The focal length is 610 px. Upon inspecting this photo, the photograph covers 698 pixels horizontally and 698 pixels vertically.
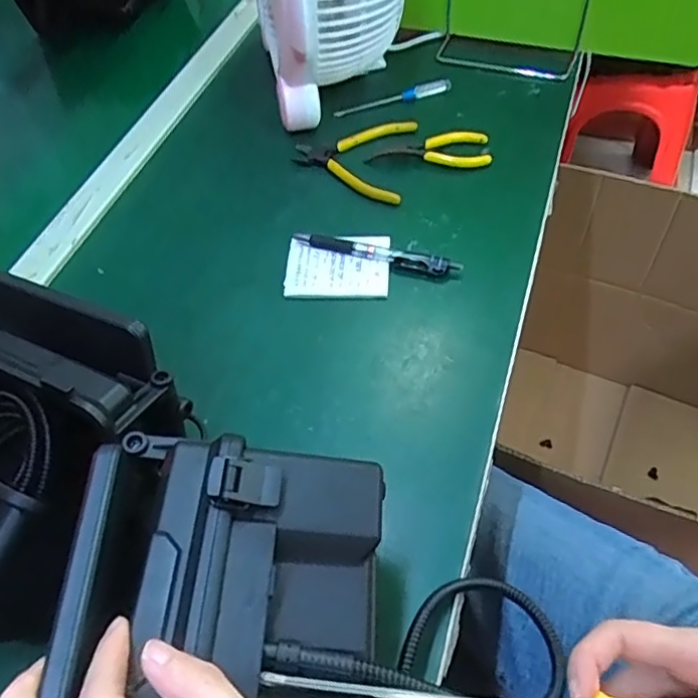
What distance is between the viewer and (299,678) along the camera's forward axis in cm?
26.3

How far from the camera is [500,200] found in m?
0.554

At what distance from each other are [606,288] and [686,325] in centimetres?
14.0

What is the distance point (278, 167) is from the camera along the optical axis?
61.0 cm

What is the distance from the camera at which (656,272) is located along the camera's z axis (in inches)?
37.77

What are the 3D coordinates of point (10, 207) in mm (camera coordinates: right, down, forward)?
(-550, -230, 996)

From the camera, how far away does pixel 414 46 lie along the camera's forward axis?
680mm

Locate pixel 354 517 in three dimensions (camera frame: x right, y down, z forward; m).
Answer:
(0.003, 0.083, 0.303)

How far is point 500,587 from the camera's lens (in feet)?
1.213

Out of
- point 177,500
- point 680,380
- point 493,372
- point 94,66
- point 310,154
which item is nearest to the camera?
point 177,500

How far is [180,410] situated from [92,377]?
0.060 m

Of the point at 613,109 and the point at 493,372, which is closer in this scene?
the point at 493,372

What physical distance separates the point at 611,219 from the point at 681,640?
0.745 meters

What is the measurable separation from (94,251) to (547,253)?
0.751 metres

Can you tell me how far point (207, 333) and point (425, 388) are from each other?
182 mm

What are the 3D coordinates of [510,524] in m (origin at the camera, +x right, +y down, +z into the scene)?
(0.142, 0.154, 0.538)

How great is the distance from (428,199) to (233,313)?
0.671 feet

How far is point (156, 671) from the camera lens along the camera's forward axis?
0.231 meters

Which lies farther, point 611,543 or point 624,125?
point 624,125

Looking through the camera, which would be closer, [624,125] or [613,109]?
[613,109]

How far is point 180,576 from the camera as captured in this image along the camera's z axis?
0.902ft

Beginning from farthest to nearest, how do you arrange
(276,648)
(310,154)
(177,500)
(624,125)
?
(624,125), (310,154), (177,500), (276,648)

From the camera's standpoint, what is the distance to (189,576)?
0.903ft
